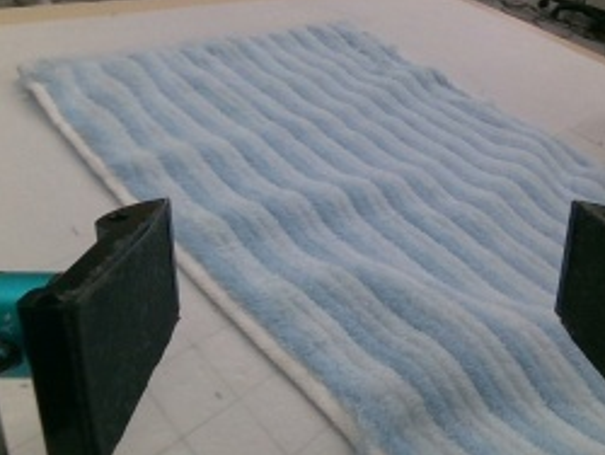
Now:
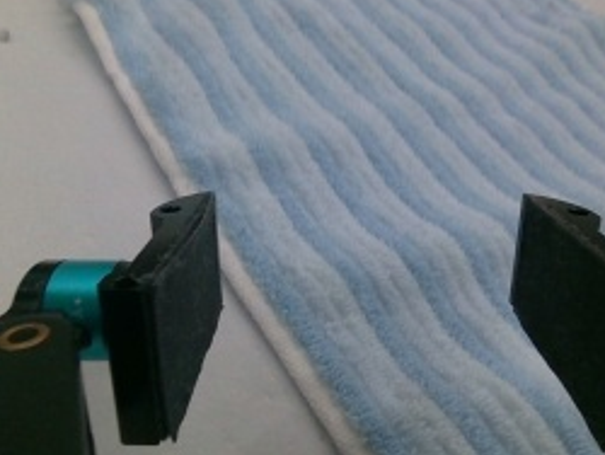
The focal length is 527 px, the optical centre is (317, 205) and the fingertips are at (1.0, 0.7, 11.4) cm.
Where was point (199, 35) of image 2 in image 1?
[119, 96]
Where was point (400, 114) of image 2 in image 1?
[269, 134]
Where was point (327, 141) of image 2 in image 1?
[215, 150]
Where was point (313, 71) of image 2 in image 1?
[204, 113]
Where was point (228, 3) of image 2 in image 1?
[140, 76]
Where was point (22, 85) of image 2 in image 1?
out of view
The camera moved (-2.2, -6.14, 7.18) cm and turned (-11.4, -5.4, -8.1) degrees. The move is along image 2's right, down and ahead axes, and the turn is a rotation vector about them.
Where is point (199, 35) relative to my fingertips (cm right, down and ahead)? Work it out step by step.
In image 1: (119, 96)
Lens distortion: small
Without the rotation = (119, 96) rotated by (11.4, 5.4, 8.1) degrees = (188, -39)
Parallax in y = -39 - 35 = -74 px
Pixels from centre = -39 - 205 = -244 px
Depth = (focal length · move down - pixels from centre · move ahead) / parallax = (527 · (-6.14) - (-244) · 7.18) / (-74) = (-3235.78 - (-1751.92)) / (-74) = -1483.86 / (-74) = 20.1 cm
Right of the camera = (x - centre x) · depth / focal length = (199 - 317) · 20.1 / 527 = -4.5 cm
Down from the camera = (y - centre y) · depth / focal length = (35 - 205) · 20.1 / 527 = -6.5 cm
From the fingertips = (right, down, depth) - fingertips = (-4.5, -6.5, 20.1) - (1.0, 0.7, 11.4) = (-5.5, -7.2, 8.7) cm
Between the fingers? no
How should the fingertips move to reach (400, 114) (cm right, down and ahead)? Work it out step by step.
In image 1: (269, 134)
Lens distortion: small
Without the rotation = (269, 134) rotated by (11.4, 5.4, 8.1) degrees = (336, 21)
Parallax in y = 21 - 114 = -93 px
Pixels from centre = 21 - 205 = -184 px
Depth = (focal length · move down - pixels from centre · move ahead) / parallax = (527 · (-6.14) - (-184) · 7.18) / (-93) = (-3235.78 - (-1321.12)) / (-93) = -1914.66 / (-93) = 20.6 cm
Right of the camera = (x - centre x) · depth / focal length = (400 - 317) · 20.6 / 527 = 3.2 cm
Down from the camera = (y - centre y) · depth / focal length = (114 - 205) · 20.6 / 527 = -3.6 cm
From the fingertips = (right, down, depth) - fingertips = (3.2, -3.6, 20.6) - (1.0, 0.7, 11.4) = (2.2, -4.3, 9.2) cm
Between the fingers? no
